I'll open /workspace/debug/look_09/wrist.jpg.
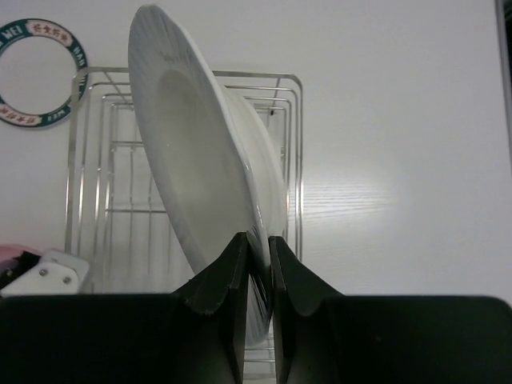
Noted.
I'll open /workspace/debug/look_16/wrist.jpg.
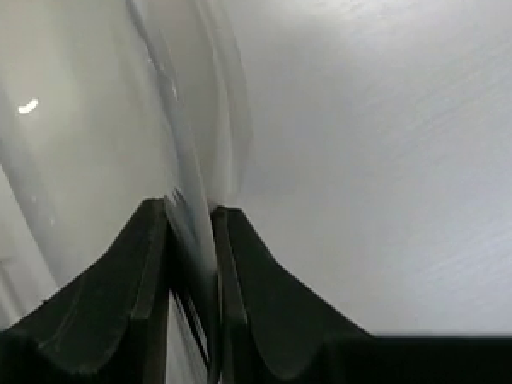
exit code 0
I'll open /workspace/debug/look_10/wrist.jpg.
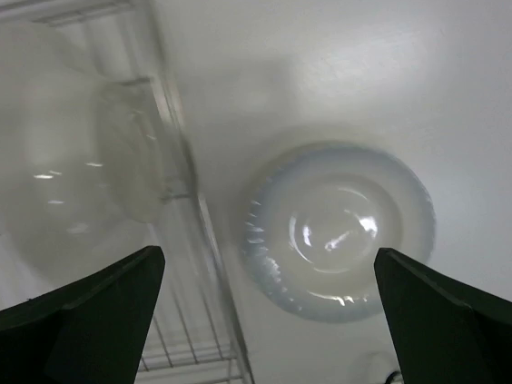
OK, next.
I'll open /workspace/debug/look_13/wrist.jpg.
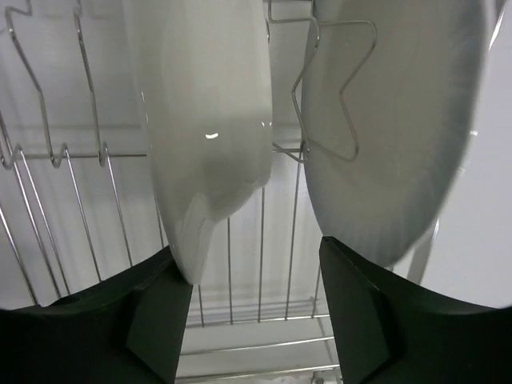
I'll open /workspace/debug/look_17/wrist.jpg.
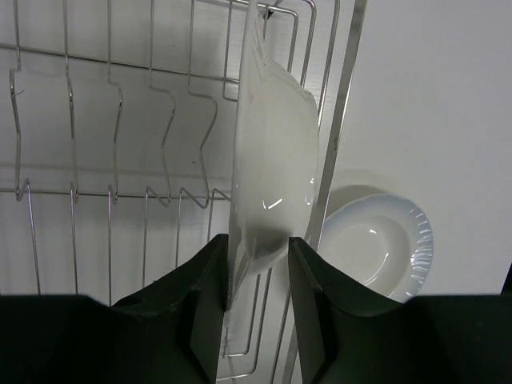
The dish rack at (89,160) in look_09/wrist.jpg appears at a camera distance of twenty inches.
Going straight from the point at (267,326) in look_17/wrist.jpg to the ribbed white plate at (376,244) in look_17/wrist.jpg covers seven inches.
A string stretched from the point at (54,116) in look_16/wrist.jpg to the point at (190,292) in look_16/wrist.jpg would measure five inches.
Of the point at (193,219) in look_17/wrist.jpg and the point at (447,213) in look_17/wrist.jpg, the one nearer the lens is the point at (193,219) in look_17/wrist.jpg.
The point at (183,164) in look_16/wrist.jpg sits five inches from the camera.
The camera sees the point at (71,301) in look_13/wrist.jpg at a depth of three inches.
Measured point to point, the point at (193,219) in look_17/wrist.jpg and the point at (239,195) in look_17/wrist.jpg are eight inches apart.
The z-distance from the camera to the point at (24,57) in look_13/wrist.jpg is nine inches.
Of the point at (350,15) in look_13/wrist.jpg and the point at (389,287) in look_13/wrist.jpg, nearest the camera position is the point at (389,287) in look_13/wrist.jpg.
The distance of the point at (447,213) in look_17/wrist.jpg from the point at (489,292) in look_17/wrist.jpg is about eight inches.
